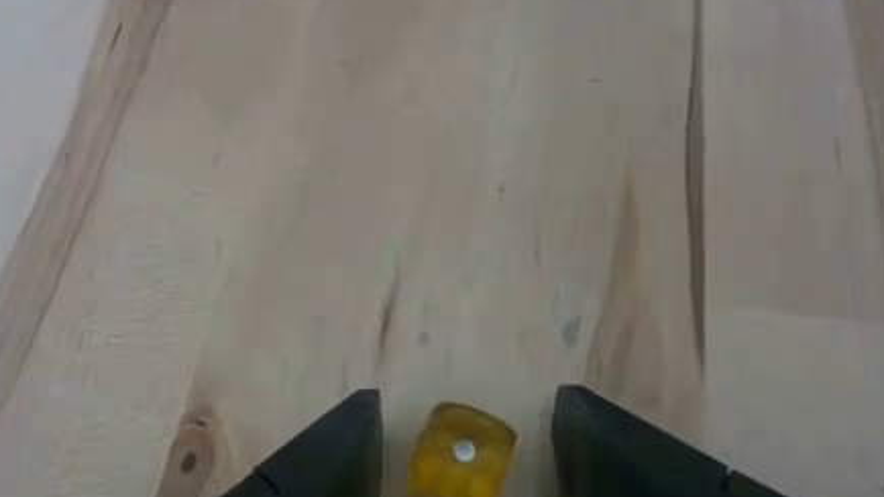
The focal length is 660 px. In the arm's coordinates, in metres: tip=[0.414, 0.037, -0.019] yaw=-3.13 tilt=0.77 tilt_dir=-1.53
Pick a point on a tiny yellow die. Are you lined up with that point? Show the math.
Tiny yellow die: pixel (463, 463)
Going straight down, the gripper lands at: (473, 411)
Gap right in the picture ≈ -0.002 m
Gap up in the picture ≈ -0.010 m
Picture right, in the arm's axes = (cos(yaw), sin(yaw)) = (cos(-3.13), sin(-3.13)) = (-1.000, -0.012)
Picture up, in the arm's axes = (-sin(yaw), cos(yaw)) = (0.012, -1.000)
Move = gap right × picture right + gap up × picture up = -0.002 × (-1.000, -0.012) + (-0.010) × (0.012, -1.000) = (0.002, 0.010) m
Goal = tip + move = (0.414, 0.037) + (0.002, 0.010) = (0.416, 0.047) m
Length of the move = √(0.002² + 0.010²) = 0.010 m
Lined up (within 0.02 m)? 0.010 < 0.02, so yes
